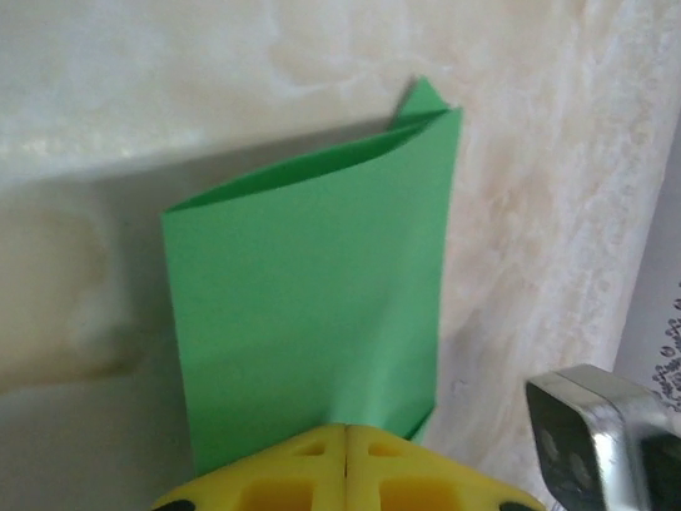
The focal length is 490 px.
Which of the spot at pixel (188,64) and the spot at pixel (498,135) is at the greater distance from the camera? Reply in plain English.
Of the spot at pixel (188,64) and the spot at pixel (498,135), the one with the larger depth is the spot at pixel (498,135).
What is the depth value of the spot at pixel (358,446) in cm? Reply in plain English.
The z-distance from the camera to the spot at pixel (358,446) is 8.0 centimetres.
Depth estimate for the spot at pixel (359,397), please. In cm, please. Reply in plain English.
The spot at pixel (359,397) is at a depth of 10.1 centimetres.
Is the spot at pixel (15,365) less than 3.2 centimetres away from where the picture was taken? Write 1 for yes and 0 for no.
0
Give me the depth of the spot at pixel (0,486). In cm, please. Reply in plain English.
The spot at pixel (0,486) appears at a camera distance of 6.2 centimetres.
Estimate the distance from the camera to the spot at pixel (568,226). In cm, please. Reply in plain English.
The distance between the lens and the spot at pixel (568,226) is 25.3 centimetres.
